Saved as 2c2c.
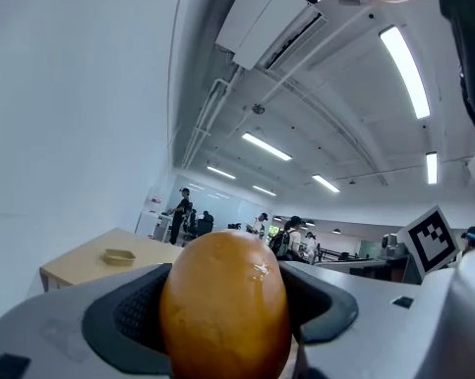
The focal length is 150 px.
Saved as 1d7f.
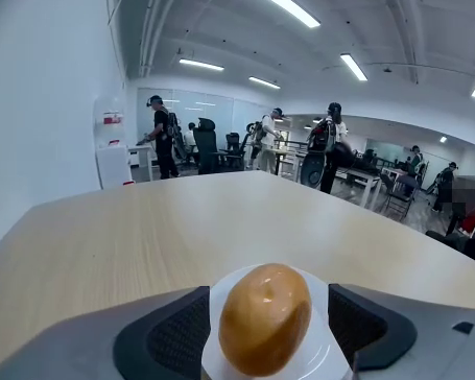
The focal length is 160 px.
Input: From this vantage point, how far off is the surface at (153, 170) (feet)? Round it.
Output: 13 ft
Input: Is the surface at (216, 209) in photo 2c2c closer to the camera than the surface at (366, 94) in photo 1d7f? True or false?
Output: false
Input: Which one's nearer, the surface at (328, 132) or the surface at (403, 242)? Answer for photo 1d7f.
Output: the surface at (403, 242)
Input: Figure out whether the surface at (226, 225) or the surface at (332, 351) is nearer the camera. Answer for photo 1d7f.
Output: the surface at (332, 351)
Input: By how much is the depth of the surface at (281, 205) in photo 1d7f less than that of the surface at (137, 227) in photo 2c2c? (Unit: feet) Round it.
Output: 5 ft
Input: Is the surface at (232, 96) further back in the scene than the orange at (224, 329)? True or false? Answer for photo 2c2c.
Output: true
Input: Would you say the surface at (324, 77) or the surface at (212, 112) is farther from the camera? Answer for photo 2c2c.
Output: the surface at (212, 112)
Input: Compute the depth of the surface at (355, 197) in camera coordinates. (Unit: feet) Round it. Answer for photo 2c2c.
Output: 13 ft
